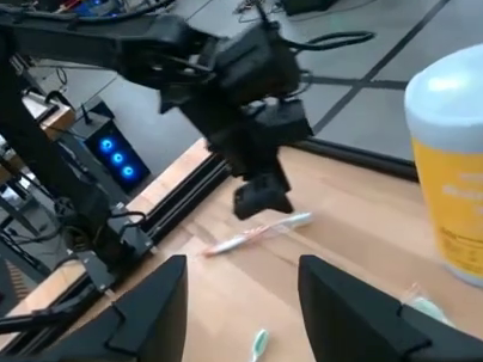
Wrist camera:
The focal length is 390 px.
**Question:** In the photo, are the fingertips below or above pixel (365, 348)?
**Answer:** The fingertips appear above pixel (365, 348) in the photo.

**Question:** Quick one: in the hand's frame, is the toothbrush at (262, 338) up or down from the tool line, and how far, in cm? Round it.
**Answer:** It's 26 centimetres down in the gripper's frame.

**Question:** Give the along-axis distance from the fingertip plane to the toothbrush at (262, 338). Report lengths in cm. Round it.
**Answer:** 29 centimetres along the approach axis.

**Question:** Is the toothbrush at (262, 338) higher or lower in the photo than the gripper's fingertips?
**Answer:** In the photo, the toothbrush at (262, 338) appears lower than the gripper's fingertips.

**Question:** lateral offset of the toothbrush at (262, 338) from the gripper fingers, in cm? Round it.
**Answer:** About 5 centimetres to the right, I think.

